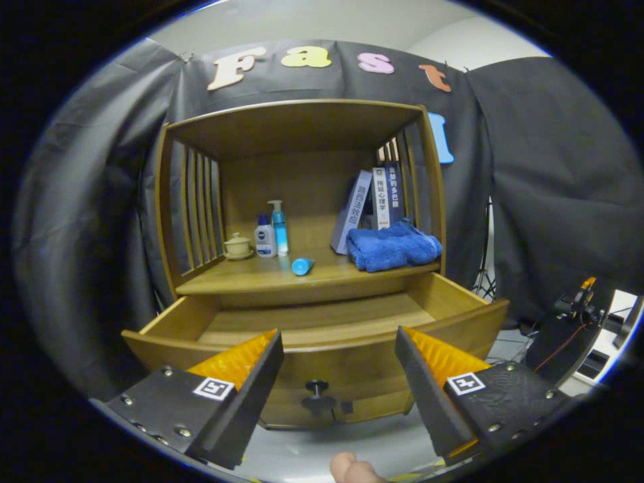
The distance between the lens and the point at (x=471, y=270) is 37.8 in.
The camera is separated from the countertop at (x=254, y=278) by 16.7 in.
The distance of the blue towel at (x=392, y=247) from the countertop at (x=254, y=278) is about 10.9 in.
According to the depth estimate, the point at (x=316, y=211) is 27.3 in from the camera.
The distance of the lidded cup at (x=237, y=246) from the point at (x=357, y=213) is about 13.4 in.
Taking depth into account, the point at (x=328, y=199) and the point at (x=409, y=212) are 10.5 in apart.
